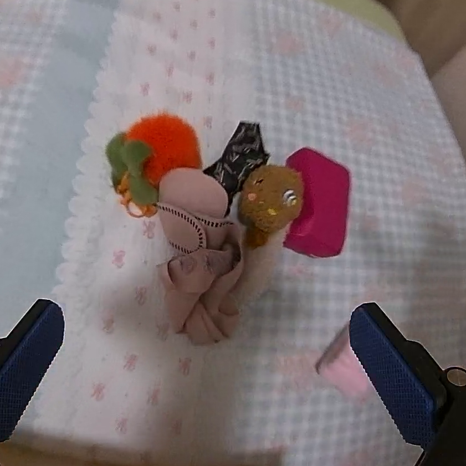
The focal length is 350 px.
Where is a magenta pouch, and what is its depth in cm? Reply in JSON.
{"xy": [318, 209], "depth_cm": 29.4}
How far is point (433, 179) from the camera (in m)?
0.396
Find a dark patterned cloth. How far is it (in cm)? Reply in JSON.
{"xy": [241, 156], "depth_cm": 30.2}
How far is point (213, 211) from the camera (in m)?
0.259
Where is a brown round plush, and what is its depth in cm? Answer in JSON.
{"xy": [271, 195], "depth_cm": 27.8}
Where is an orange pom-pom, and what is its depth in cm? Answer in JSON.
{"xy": [163, 148], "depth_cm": 27.0}
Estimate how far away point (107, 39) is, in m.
0.350
